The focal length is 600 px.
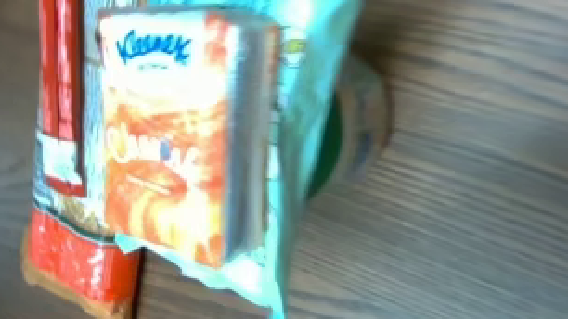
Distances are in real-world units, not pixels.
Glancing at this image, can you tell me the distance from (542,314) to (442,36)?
130 millimetres

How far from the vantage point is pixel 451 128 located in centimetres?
27.2

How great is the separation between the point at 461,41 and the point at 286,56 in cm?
11.3

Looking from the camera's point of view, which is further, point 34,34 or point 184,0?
point 34,34

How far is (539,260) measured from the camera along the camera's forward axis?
263mm

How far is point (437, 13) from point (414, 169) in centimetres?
7.1

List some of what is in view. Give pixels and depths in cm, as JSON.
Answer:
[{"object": "tissue pack", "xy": [212, 143], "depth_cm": 16.8}, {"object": "pasta packet", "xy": [82, 78], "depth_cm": 32.8}]

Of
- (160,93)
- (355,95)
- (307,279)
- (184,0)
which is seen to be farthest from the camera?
(307,279)

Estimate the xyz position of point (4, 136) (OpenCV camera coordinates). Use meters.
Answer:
(-0.196, -0.016, 0.418)

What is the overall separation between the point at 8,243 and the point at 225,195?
323mm

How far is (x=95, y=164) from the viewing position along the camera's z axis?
331 mm

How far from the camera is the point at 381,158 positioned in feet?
0.949

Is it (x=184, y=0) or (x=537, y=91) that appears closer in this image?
(x=184, y=0)

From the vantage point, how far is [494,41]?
0.845 ft

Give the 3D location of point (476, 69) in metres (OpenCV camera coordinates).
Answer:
(0.083, -0.039, 0.262)

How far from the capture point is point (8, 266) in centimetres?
43.9

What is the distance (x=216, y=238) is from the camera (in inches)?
6.99

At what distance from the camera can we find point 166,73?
16.9 centimetres
